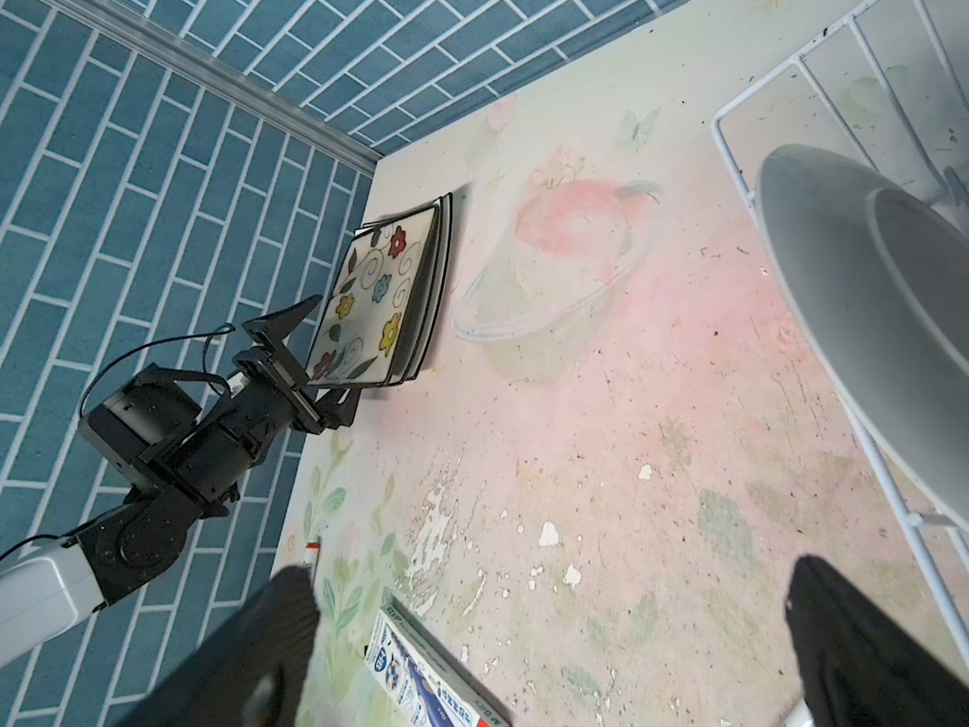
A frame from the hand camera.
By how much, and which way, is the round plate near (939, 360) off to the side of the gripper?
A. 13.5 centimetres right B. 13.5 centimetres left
A
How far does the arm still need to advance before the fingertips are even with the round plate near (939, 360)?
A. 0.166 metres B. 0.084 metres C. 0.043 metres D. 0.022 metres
B
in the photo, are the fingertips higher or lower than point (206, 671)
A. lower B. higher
B
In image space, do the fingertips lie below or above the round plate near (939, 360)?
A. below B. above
A
